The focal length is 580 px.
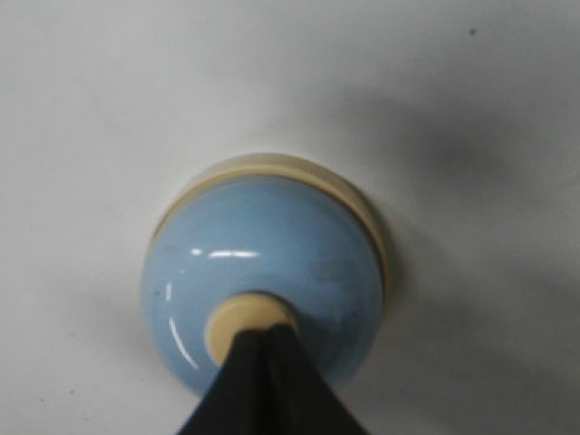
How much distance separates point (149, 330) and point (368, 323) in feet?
0.167

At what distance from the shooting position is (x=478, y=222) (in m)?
0.156

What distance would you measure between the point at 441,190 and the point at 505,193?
16mm

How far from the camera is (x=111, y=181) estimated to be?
159 millimetres

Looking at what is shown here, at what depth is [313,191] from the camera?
0.446ft

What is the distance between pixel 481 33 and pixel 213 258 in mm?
83

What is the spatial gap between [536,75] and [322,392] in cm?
9.9

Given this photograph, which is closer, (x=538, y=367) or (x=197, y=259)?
(x=197, y=259)

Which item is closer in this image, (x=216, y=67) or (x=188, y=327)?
(x=188, y=327)

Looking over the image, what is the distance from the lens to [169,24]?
14.8cm

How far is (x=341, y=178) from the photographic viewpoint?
154 millimetres

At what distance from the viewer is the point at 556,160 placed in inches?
5.91

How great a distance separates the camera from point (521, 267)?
158 millimetres

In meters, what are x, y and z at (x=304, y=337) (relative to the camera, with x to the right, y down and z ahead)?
(0.003, 0.026, 0.127)

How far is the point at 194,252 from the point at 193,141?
39 millimetres

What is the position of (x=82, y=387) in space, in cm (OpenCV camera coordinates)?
(-6.3, 5.2, 17.6)

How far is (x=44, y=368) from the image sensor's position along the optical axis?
6.90 inches

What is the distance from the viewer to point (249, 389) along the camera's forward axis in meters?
0.089

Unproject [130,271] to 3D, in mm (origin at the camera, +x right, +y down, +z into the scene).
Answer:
(-46, 15, 165)

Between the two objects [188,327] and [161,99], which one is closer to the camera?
[188,327]

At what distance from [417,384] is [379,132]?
0.073m
